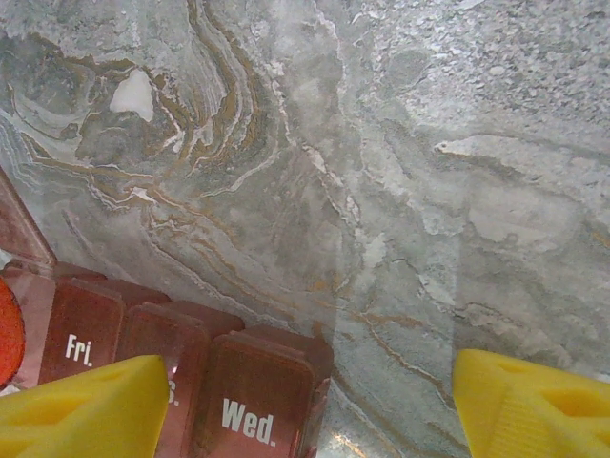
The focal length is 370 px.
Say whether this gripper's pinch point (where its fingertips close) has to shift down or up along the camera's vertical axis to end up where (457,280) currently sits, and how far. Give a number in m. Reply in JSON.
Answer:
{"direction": "up", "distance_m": 0.022}

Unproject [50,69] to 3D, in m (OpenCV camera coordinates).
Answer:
(-0.107, -0.067, 0.153)

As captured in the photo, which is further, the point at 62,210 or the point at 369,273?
the point at 62,210

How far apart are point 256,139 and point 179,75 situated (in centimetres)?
4.0

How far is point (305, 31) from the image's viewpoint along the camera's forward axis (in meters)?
0.115

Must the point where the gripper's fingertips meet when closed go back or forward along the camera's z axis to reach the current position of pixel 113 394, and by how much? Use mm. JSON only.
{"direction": "back", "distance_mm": 22}

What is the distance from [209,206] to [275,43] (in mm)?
57

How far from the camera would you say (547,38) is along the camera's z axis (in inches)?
3.66

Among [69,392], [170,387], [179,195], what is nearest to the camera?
[69,392]

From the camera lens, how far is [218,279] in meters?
0.120

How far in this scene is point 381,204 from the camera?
10.4cm

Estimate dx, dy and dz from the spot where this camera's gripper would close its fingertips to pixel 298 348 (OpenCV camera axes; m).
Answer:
(-0.003, -0.005, 0.000)

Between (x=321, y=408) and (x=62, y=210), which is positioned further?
(x=62, y=210)

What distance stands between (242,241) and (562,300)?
0.289 feet

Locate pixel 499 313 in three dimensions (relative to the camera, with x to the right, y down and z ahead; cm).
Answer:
(4.9, 2.1, 9.3)

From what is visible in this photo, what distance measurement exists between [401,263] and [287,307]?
0.036 m

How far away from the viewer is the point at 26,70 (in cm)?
15.8

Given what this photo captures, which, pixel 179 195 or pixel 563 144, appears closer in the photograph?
pixel 563 144

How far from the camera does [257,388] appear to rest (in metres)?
0.090

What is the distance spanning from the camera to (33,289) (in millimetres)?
113

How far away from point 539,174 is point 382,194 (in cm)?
3.9

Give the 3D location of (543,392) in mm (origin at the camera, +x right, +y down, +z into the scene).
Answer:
(45, 31, 70)

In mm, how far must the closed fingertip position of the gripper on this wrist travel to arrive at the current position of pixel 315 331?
16

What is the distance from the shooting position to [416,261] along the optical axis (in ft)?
0.329

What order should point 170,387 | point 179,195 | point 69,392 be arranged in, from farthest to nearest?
point 179,195
point 170,387
point 69,392

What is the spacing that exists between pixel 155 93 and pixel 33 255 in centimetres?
6.8

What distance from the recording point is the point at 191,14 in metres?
0.131
